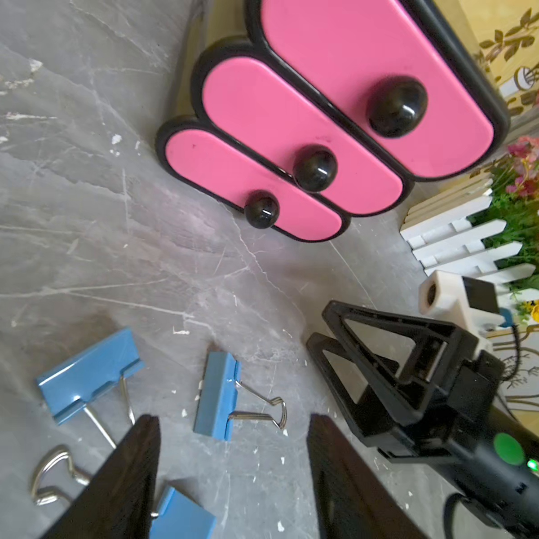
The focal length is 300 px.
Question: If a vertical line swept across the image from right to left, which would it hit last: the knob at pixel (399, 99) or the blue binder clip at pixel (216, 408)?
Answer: the blue binder clip

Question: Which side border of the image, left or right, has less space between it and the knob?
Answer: right

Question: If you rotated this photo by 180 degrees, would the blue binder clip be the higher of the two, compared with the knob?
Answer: yes

